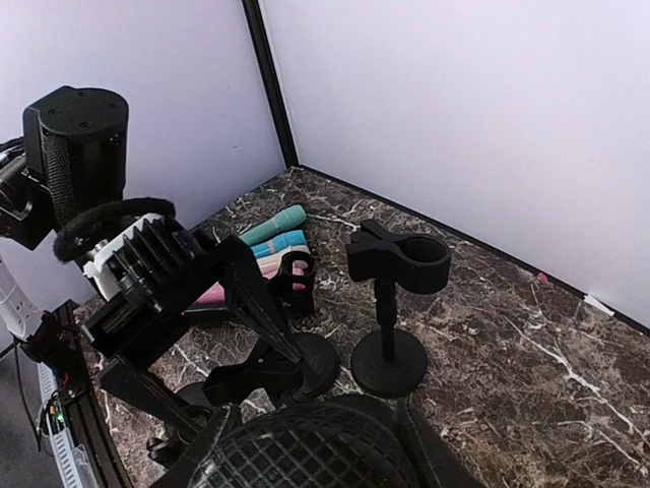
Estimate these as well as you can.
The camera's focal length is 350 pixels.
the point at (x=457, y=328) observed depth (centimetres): 49
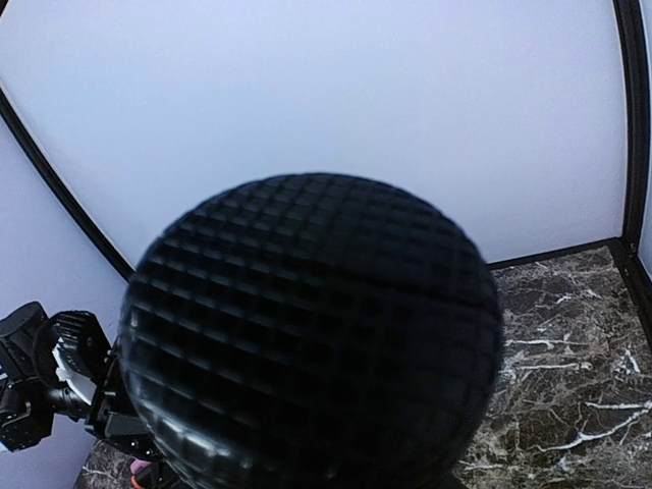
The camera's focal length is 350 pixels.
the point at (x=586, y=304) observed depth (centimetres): 42
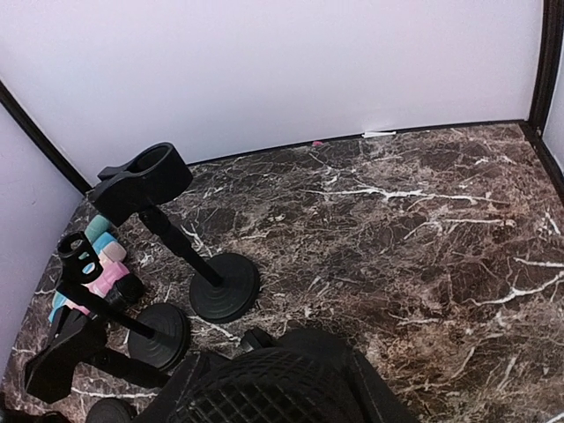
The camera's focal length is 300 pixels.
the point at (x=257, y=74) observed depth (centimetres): 50
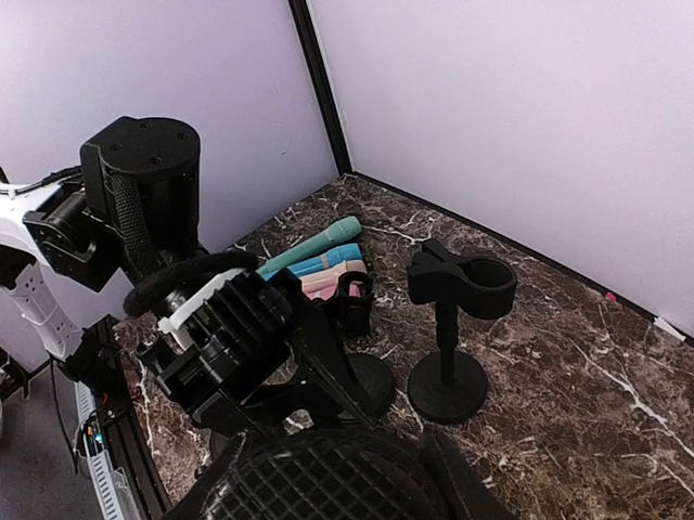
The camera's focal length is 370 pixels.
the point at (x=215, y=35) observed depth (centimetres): 66
